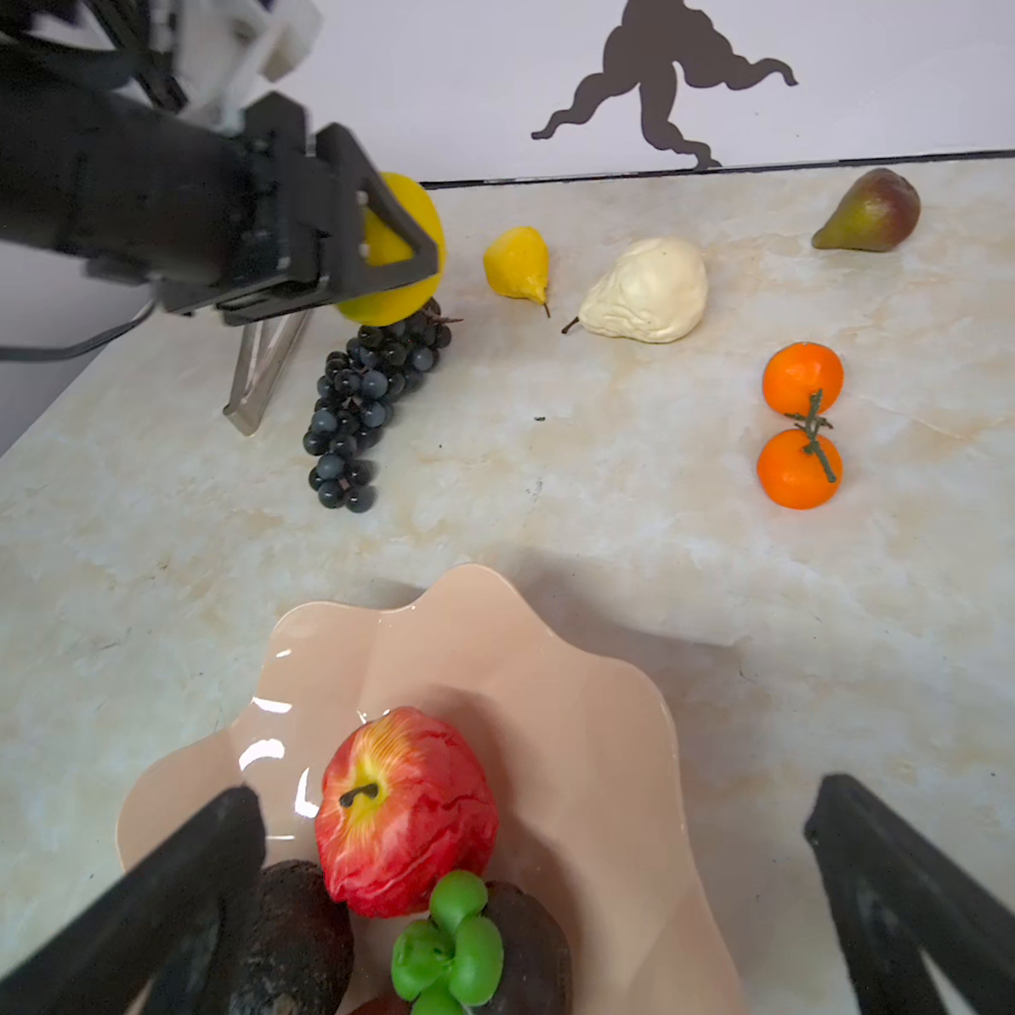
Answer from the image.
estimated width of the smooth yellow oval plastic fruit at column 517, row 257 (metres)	0.05
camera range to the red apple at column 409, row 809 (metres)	0.21
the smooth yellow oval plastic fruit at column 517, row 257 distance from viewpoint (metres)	0.45
